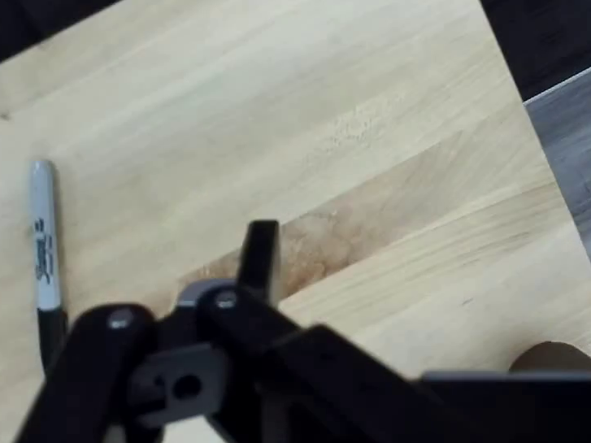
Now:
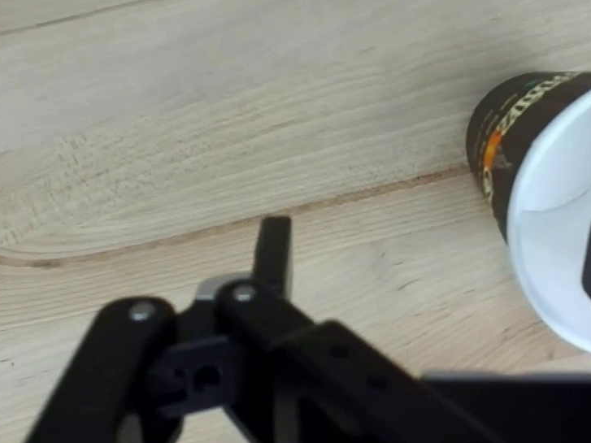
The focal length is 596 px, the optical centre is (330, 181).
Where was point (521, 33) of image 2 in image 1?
[525, 323]
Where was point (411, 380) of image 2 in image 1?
on the gripper
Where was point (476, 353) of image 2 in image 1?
out of view
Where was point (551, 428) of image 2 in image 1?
on the gripper
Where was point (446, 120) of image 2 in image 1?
hidden
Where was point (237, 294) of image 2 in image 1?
on the gripper
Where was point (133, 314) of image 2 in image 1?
on the gripper
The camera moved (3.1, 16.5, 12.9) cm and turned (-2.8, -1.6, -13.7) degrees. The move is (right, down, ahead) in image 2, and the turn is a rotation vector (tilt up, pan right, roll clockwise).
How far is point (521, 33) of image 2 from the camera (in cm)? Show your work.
In image 1: (525, 323)
Lens distortion: small
With the camera's turn undone = (525, 323) rotated by (2.8, 1.6, 13.7) degrees = (505, 338)
Shift in y = 338 - 33 = 305 px
Pixels from centre = 338 - 181 = 157 px
Depth = (focal length * move down - pixels from centre * move ahead) / shift = (596 * 16.5 - 157 * 12.9) / 305 = (9834 - 2025.3) / 305 = 7808.7 / 305 = 25.6 cm
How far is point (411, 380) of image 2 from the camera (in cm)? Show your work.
In image 1: it moves with the camera, so can't triangulate
Depth by eye: about 8.7 cm
